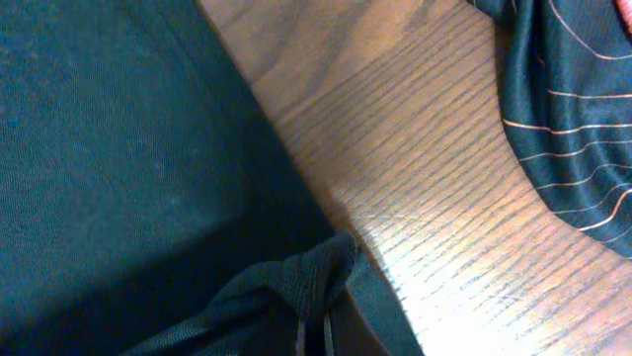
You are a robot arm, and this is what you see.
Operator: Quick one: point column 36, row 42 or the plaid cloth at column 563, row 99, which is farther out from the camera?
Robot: Point column 36, row 42 is farther.
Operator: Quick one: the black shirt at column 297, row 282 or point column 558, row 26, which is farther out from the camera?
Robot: Point column 558, row 26 is farther.
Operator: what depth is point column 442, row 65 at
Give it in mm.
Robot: I'd estimate 133 mm.
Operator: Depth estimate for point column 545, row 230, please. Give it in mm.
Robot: The camera is 135 mm from point column 545, row 230.
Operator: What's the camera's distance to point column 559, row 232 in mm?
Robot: I'd say 134 mm.
